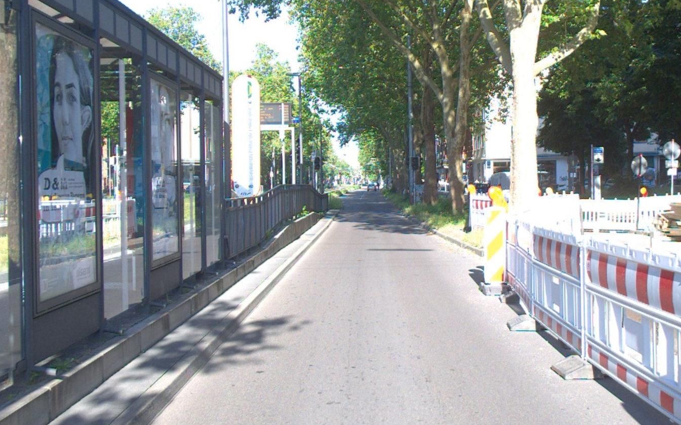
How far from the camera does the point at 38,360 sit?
205 inches

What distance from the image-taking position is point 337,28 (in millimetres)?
46257

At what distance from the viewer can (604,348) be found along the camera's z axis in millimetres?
6429

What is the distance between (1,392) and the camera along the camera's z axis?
493cm

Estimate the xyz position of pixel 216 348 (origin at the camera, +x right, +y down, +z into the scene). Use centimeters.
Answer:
(-113, 118, 760)

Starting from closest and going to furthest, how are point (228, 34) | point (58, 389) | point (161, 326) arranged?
point (58, 389)
point (161, 326)
point (228, 34)

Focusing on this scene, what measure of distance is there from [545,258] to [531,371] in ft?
6.19

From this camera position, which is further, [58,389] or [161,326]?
[161,326]

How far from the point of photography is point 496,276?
1203 cm

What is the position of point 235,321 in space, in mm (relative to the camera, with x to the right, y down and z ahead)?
(-1105, 1091, 8735)

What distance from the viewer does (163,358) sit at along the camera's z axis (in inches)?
270

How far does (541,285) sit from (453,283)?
4244 mm

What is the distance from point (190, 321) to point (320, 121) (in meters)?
45.4

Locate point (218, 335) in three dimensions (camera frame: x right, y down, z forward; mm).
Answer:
(-1157, 1107, 7892)

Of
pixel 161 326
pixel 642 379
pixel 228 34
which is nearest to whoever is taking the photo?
pixel 642 379

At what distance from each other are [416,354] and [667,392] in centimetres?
275

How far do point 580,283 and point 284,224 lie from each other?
13.5 meters

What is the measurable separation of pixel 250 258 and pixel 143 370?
7.34 meters

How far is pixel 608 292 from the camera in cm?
622

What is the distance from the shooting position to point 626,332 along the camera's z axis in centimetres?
591

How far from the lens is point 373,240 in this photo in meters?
23.1

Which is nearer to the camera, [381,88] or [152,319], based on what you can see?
[152,319]

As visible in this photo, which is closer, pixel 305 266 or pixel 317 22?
pixel 305 266
